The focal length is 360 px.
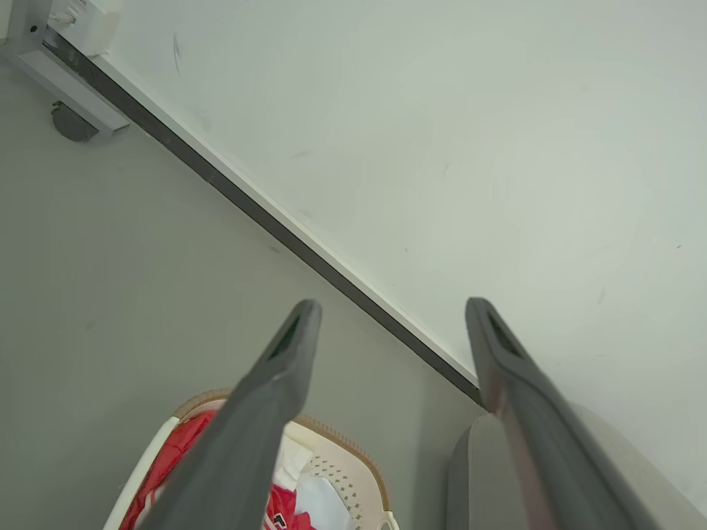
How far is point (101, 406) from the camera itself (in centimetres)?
44.1

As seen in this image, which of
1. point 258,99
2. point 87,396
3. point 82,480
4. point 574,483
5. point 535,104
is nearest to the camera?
point 574,483

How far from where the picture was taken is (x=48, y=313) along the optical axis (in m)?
0.46

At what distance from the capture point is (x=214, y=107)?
0.68 meters

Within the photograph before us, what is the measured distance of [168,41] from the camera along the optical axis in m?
0.64

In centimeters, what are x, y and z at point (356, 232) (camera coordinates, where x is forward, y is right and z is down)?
(75.4, 1.0, -6.7)

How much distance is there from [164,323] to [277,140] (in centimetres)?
37.1

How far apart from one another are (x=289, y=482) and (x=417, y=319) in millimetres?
494

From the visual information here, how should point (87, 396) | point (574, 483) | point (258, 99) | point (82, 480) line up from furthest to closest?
point (258, 99)
point (87, 396)
point (82, 480)
point (574, 483)

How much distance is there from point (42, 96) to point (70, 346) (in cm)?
44.0

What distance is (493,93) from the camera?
559 millimetres

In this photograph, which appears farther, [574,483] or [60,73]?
[60,73]

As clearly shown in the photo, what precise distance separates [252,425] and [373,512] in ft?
1.56

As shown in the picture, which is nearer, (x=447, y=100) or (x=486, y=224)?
(x=447, y=100)

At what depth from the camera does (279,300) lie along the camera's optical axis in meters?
0.72

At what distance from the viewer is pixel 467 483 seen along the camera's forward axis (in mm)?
614

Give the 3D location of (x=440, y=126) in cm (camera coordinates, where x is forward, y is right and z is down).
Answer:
(60.5, 14.9, -23.4)

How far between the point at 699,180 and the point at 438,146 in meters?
0.44

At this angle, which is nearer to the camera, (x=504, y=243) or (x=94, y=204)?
(x=94, y=204)

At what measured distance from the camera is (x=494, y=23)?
1.679ft

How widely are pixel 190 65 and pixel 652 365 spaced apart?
1.14 metres

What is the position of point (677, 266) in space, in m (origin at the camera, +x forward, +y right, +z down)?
(0.625, 0.622, 0.002)

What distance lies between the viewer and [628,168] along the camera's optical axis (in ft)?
1.84
